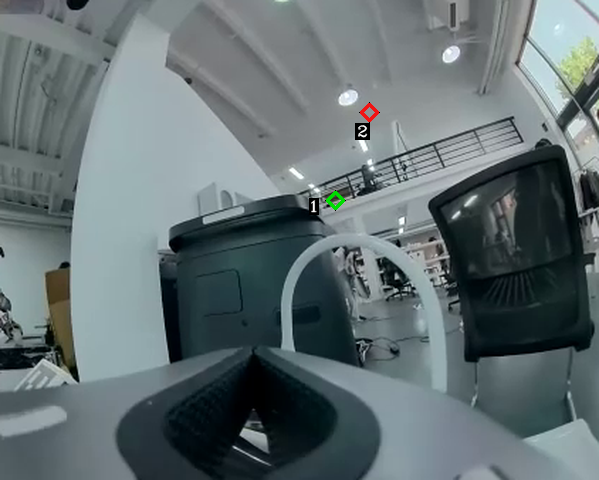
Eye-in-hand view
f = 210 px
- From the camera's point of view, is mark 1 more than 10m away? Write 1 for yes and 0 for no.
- 0
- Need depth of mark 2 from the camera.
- 6.10m.
